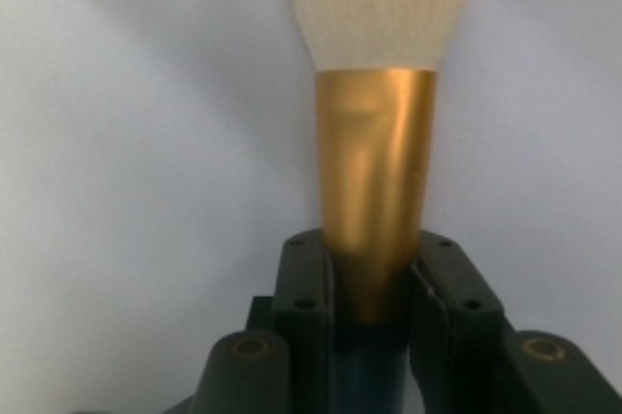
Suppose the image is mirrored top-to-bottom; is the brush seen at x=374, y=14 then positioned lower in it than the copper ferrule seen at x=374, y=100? Yes
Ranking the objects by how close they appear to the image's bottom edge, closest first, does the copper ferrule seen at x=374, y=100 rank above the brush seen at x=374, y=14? Yes
